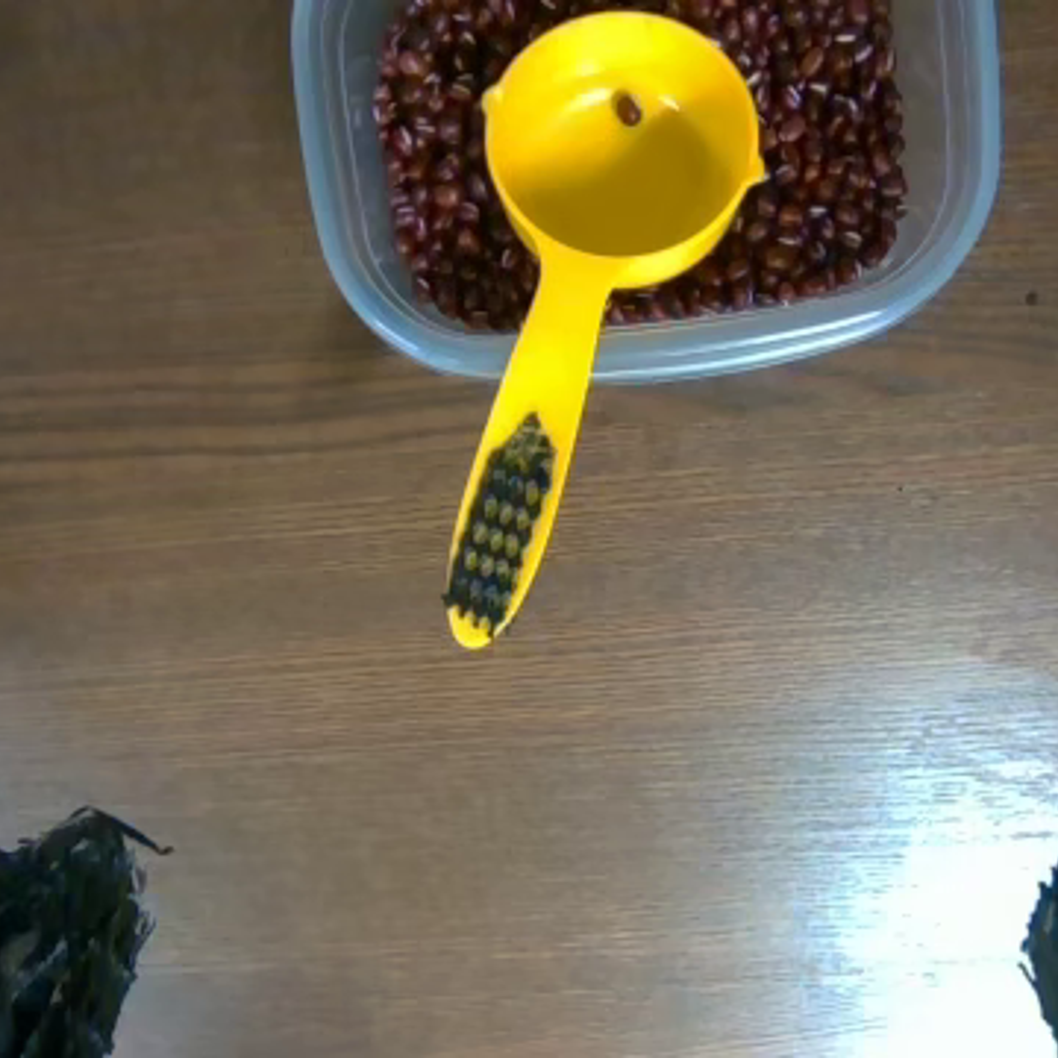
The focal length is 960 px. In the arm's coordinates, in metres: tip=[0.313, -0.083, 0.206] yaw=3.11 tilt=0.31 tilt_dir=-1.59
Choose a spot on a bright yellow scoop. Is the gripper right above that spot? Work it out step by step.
Bright yellow scoop: pixel (621, 107)
Where the gripper would land: (602, 555)
Offset right in the image: about 0.004 m
Offset up in the image: about 0.125 m
Image right, in the arm's axes = (cos(yaw), sin(yaw)) = (cos(3.11), sin(3.11)) = (-1.000, 0.032)
Image up, in the arm's axes = (-sin(yaw), cos(yaw)) = (-0.032, -1.000)
Move = offset right * image right + offset up * image up = 0.004 * (-1.000, 0.032) + 0.125 * (-0.032, -1.000) = (-0.008, -0.125) m
New position = tip + move = (0.313, -0.083) + (-0.008, -0.125) = (0.305, -0.208) m
Length of the move = sqrt((-0.008)^2 + (-0.125)^2) = 0.125 m
Lined up (within 0.02 m)? 0.125 >= 0.02, so no
